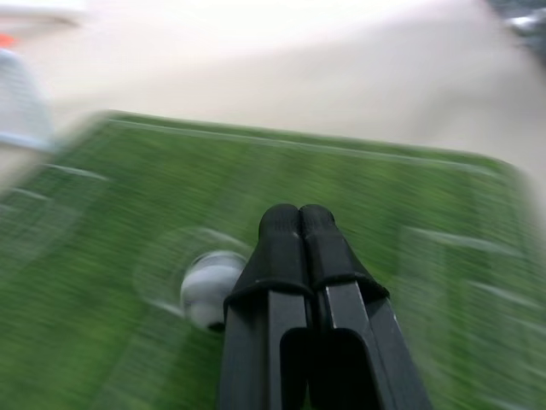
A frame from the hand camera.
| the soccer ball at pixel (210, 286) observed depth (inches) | 4 |
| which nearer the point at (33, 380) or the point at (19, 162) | point at (33, 380) |
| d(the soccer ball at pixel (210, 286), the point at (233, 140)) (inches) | 4 |
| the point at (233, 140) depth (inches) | 8 |
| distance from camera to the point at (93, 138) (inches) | 8 |
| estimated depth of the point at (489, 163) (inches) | 6 |
